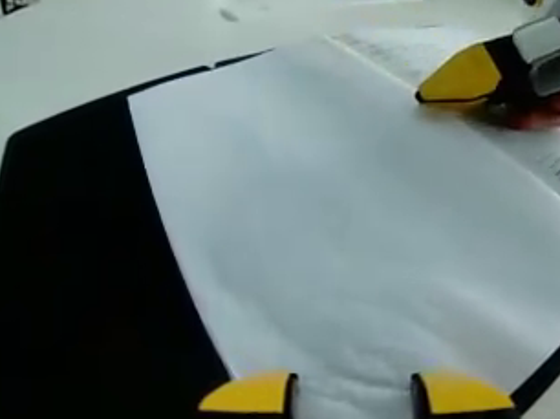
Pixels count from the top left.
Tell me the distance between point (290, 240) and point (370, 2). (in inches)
About 16.6 in.
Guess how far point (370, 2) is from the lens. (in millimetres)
Around 456 mm.
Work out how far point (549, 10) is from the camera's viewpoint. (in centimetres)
Roughly 19.3 cm from the viewpoint.
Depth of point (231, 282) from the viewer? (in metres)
The camera is 0.157 m from point (231, 282).
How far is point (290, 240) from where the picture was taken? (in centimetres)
It's 17.1 cm away.
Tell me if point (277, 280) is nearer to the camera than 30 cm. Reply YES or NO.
YES
